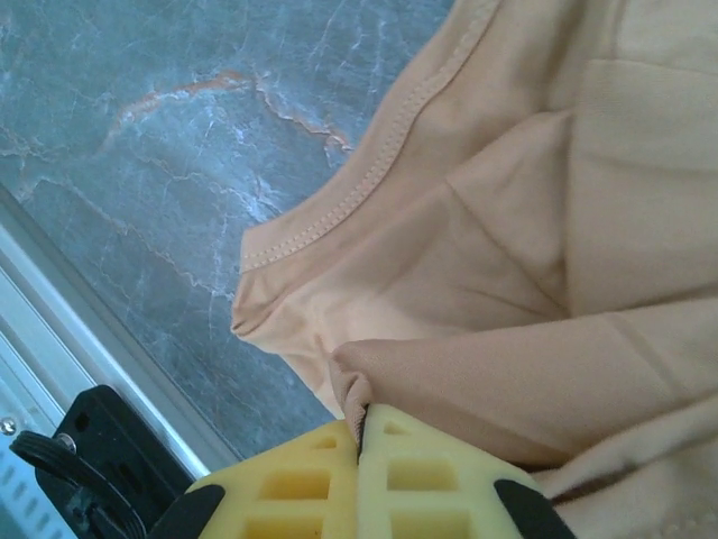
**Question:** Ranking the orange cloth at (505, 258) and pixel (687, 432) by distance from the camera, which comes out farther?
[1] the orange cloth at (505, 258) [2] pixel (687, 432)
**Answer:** 1

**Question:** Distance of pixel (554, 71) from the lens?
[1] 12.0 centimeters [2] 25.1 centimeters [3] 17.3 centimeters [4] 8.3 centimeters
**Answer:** 1

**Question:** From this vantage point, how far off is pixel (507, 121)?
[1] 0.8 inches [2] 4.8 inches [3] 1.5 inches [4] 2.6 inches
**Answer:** 2

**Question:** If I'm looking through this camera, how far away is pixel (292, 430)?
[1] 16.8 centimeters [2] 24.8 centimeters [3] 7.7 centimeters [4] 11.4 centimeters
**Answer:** 1

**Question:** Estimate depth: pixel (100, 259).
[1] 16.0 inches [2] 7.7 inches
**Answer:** 2

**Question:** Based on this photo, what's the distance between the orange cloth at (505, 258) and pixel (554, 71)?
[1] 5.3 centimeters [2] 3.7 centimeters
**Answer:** 1

